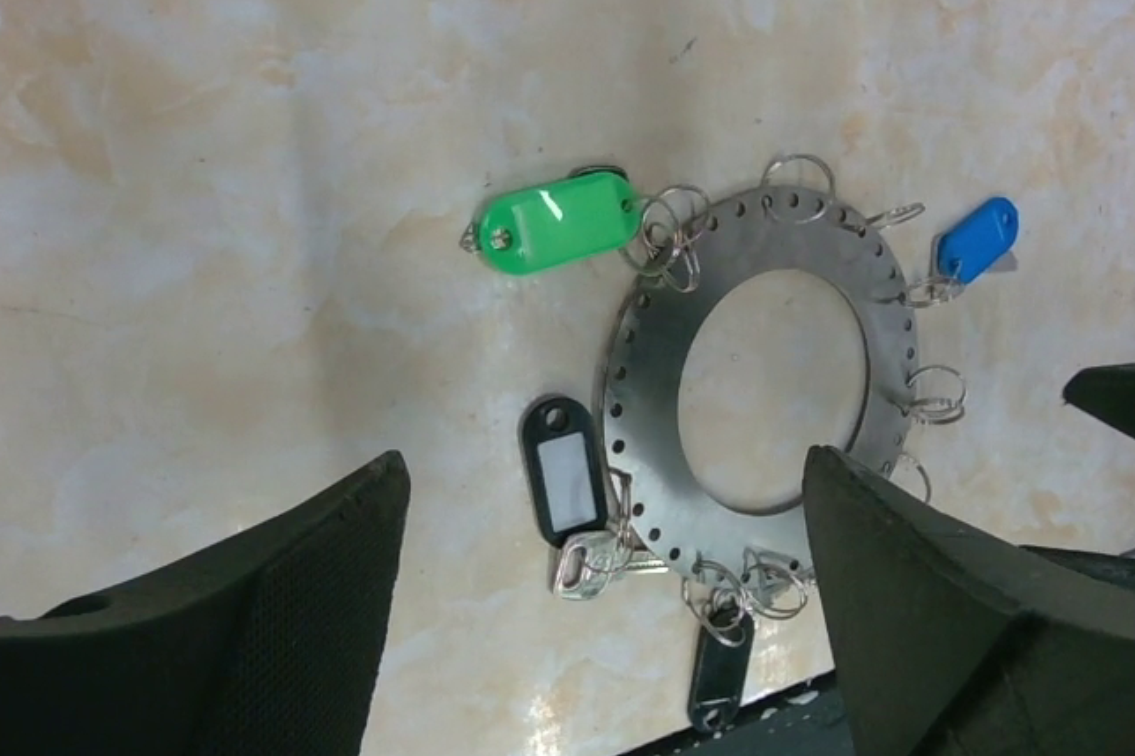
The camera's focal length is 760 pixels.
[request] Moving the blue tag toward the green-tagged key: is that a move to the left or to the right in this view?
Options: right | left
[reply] left
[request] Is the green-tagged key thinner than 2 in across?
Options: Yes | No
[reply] Yes
